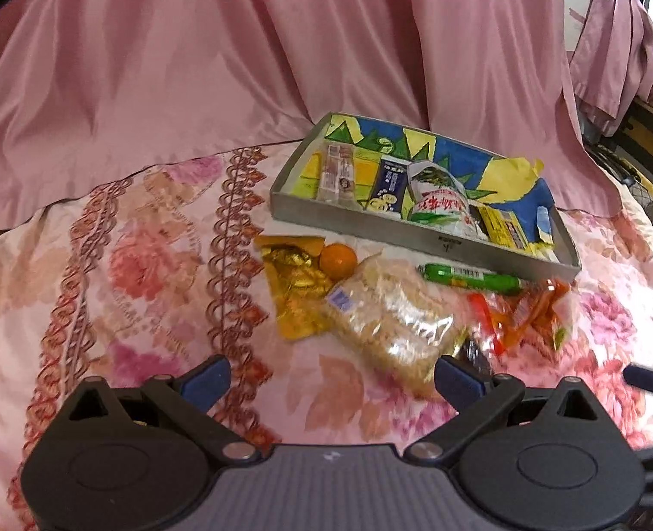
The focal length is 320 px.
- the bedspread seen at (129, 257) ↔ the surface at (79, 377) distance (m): 0.13
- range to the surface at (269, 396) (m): 0.20
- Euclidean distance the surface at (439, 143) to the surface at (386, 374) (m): 0.38
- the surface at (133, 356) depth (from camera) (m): 0.20
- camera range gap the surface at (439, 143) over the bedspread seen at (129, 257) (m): 0.19
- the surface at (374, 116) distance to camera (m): 0.52
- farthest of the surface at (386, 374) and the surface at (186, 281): surface at (186, 281)
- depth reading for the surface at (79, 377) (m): 0.18
